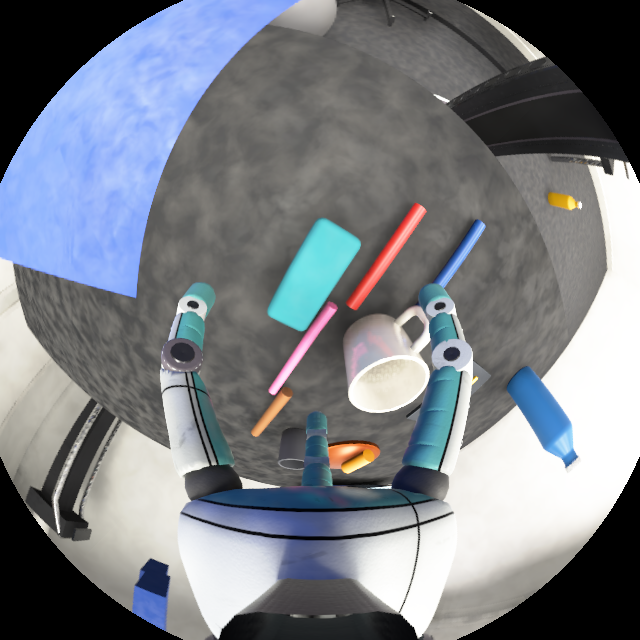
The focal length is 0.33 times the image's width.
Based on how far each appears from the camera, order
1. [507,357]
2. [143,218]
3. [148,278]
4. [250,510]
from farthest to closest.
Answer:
[507,357], [148,278], [143,218], [250,510]

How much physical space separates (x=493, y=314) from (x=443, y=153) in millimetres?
256

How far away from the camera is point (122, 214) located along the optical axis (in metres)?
0.161

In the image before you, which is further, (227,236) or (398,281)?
(398,281)

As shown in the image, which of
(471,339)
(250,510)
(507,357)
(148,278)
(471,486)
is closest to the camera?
(250,510)

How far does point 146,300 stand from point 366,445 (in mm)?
529

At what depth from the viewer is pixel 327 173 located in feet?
0.581

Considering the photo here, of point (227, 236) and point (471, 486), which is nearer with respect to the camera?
point (227, 236)

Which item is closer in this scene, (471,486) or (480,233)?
(480,233)

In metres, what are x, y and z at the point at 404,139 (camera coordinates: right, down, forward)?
(0.091, -0.193, 0.152)

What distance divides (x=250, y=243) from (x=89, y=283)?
0.290 metres

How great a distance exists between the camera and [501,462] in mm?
1592

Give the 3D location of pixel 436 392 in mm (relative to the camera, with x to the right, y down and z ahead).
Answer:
(34, 21, 53)

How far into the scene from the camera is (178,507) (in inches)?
49.40

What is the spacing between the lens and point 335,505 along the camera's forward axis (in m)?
0.024

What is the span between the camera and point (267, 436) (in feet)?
1.367

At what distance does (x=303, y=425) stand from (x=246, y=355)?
0.202 meters

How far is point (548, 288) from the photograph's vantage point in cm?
23.4

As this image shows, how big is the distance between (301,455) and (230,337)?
0.835 feet

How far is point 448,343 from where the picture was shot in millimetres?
64

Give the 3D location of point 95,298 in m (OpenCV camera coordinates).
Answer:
(-0.430, -0.041, 0.233)

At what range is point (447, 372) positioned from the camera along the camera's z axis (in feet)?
0.181

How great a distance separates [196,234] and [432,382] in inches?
10.29
